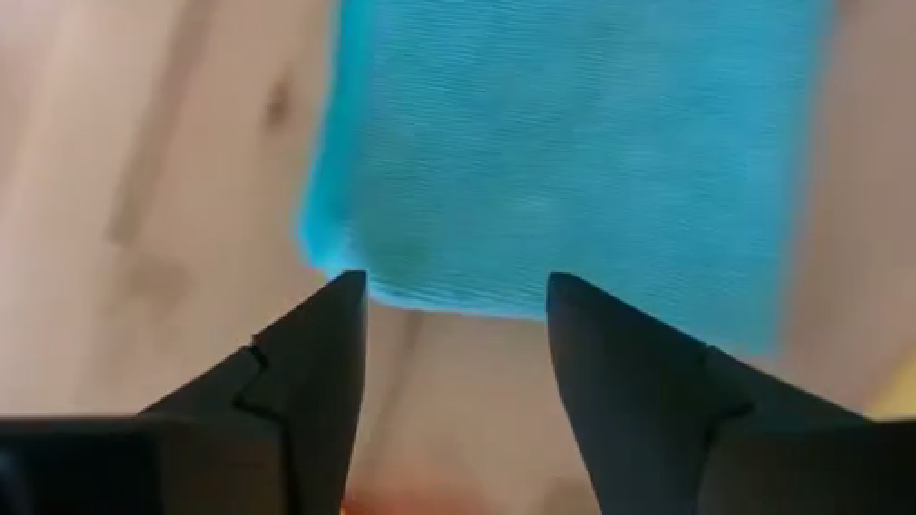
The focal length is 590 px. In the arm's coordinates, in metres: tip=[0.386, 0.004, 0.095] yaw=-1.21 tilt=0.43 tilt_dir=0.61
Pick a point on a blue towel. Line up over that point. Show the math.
Blue towel: pixel (586, 15)
Spot straight below the gripper: (464, 271)
Gap right in the image ~ 0.037 m
Gap up in the image ~ 0.079 m
Image right, in the arm's axes = (cos(yaw), sin(yaw)) = (cos(-1.21), sin(-1.21)) = (0.353, -0.936)
Image up, in the arm's axes = (-sin(yaw), cos(yaw)) = (0.936, 0.353)
Move = gap right * image right + gap up * image up = 0.037 * (0.353, -0.936) + 0.079 * (0.936, 0.353) = (0.087, -0.007) m
Target = tip + move = (0.386, 0.004) + (0.087, -0.007) = (0.473, -0.003) m
Length of the move = sqrt(0.087**2 + (-0.007)**2) = 0.087 m
Lined up already (within 0.02 m)? 0.087 >= 0.02, so no
